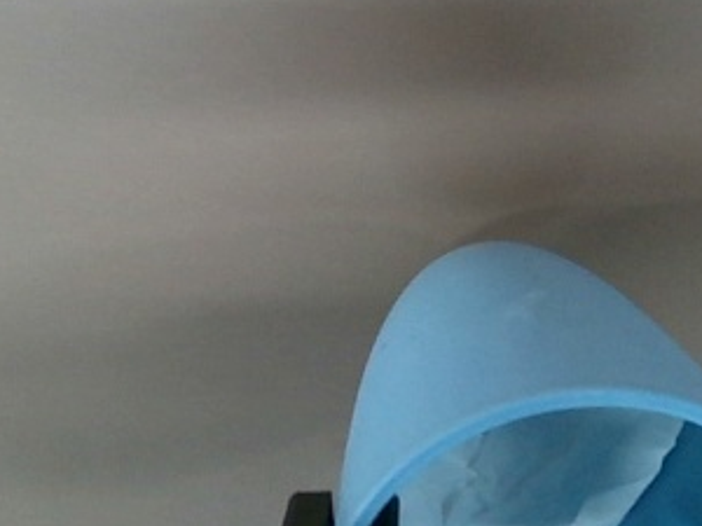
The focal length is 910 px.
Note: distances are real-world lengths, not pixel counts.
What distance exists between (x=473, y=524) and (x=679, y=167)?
113 millimetres

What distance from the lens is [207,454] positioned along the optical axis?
0.29 m

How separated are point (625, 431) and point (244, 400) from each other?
12.1 centimetres

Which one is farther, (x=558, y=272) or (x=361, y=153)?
(x=361, y=153)

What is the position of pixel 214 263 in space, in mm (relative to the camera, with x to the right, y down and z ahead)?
(-38, 0, 259)

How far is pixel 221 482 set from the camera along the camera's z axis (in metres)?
0.29

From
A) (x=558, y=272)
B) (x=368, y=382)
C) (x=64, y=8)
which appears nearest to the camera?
(x=368, y=382)

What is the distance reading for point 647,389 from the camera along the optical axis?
5.08 inches

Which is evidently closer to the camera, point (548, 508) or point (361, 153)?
point (548, 508)

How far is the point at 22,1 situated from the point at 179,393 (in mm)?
120

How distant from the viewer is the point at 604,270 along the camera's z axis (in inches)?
10.18

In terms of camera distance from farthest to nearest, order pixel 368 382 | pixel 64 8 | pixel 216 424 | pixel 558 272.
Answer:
pixel 216 424 → pixel 64 8 → pixel 558 272 → pixel 368 382

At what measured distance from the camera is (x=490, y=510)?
0.21 m

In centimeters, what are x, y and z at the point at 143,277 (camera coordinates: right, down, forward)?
(-5.8, 0.4, 26.1)

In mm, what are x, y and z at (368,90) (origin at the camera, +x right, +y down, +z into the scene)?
(5, -46, 237)

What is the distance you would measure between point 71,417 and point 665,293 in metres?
0.18

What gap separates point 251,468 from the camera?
0.950ft

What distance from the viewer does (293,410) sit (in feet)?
0.92

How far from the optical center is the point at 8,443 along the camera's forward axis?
286mm

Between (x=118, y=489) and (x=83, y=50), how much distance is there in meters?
0.14

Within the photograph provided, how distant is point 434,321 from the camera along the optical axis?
174mm

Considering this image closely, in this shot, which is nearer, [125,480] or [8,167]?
[8,167]
